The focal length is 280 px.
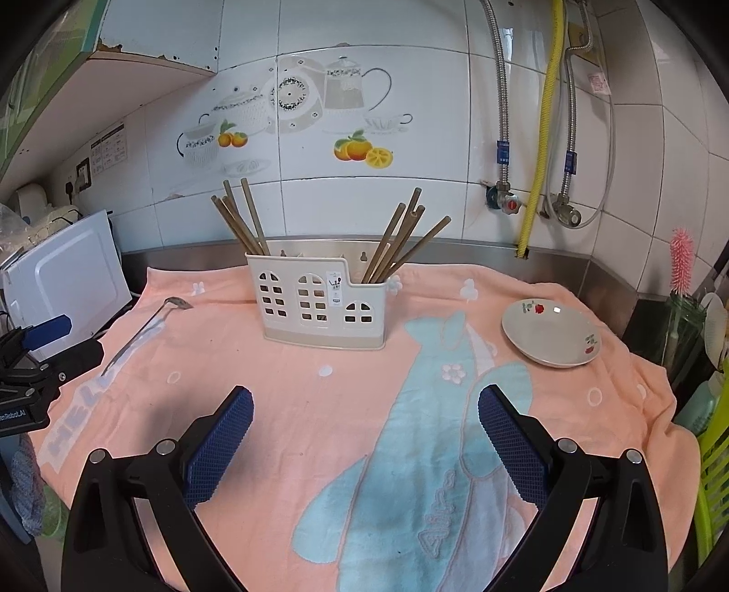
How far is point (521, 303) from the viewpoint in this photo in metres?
0.454

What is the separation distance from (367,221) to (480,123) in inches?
10.82

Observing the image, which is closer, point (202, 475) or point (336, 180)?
point (202, 475)

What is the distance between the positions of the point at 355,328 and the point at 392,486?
21.8 centimetres

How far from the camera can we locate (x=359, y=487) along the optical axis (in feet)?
0.756

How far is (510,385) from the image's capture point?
0.332 m

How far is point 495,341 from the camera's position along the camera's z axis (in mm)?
417

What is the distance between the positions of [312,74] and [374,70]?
103mm

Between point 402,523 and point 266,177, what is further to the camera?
point 266,177

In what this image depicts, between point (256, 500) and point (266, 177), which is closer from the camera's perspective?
point (256, 500)

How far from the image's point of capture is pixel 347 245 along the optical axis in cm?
38.8

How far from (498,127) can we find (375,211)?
0.903 feet

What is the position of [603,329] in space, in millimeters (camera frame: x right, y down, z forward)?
(417, 34, 353)

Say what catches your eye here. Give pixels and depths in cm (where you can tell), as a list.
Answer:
- metal spoon (137,335): 39.8 cm
- cream plastic utensil holder (319,305): 37.4 cm
- white microwave (69,278)
- green rack (716,456)

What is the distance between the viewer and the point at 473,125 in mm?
374

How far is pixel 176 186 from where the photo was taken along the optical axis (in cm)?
45.4

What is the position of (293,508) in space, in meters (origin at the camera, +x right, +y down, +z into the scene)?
(-0.066, 0.186, 0.208)

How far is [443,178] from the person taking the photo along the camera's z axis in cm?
43.2
